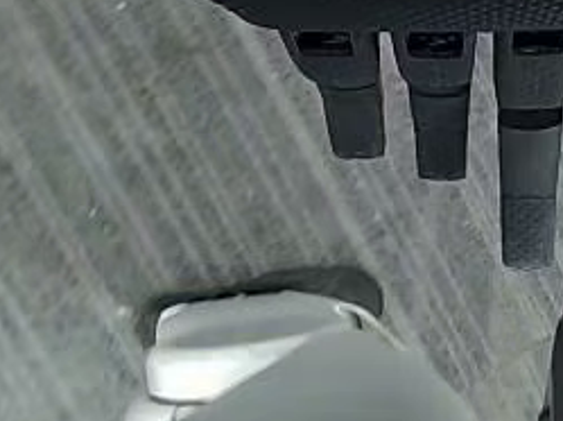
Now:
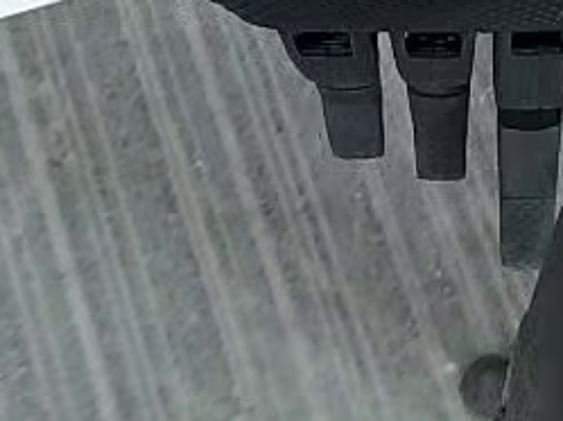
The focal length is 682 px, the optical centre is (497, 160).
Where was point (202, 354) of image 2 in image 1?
out of view
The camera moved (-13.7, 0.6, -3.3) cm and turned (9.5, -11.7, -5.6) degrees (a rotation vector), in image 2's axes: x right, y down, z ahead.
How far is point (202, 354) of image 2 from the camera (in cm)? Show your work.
Same point in image 1: out of view, so can't triangulate
Depth by eye ≈ 59.2 cm
